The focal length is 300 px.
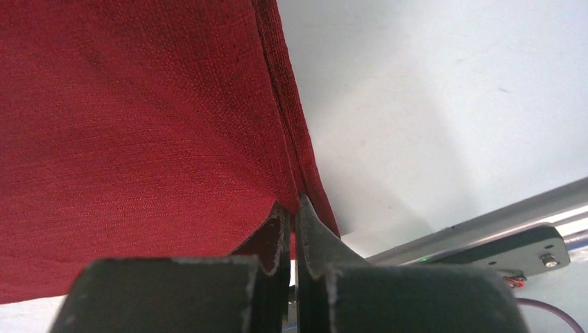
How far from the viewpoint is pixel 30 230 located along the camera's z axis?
20.2 centimetres

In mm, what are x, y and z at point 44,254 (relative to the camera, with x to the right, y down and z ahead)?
(-191, 66, 224)

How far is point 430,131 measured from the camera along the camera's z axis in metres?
0.152

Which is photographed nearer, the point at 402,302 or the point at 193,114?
the point at 402,302

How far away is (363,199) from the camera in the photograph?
192mm

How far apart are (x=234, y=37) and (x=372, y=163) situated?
0.098 m

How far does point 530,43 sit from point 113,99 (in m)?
0.175

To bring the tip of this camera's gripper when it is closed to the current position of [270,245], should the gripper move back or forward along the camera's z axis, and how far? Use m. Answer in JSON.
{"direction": "back", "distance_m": 0.065}

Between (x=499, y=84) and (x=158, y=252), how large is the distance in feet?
0.796

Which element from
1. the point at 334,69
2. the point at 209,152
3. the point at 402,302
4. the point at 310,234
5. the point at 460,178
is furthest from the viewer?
the point at 460,178

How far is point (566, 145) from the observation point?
16.3 cm

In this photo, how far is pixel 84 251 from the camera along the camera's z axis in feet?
0.737

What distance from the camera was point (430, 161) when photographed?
0.168 m

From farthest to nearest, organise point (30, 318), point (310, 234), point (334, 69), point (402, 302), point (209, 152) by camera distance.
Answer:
1. point (30, 318)
2. point (209, 152)
3. point (334, 69)
4. point (310, 234)
5. point (402, 302)

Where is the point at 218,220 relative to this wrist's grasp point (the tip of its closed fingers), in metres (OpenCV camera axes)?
(-0.050, 0.019, 0.048)

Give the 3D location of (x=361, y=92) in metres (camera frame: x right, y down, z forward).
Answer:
(0.029, -0.033, 0.134)

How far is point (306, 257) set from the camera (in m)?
0.076

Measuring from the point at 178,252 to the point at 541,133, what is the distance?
0.247 meters

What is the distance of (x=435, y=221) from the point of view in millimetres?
214

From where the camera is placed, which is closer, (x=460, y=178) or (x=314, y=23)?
(x=314, y=23)

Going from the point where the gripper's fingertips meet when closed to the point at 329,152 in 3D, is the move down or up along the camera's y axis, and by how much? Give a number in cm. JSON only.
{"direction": "up", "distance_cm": 2.5}

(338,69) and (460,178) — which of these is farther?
(460,178)

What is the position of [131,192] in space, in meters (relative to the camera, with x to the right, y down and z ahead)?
(-0.097, 0.015, 0.175)

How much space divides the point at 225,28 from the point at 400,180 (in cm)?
12.7

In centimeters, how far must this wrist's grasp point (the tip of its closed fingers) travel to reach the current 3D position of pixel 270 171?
1.9

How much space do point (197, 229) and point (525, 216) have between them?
235 millimetres

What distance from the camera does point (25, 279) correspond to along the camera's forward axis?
25.3 cm
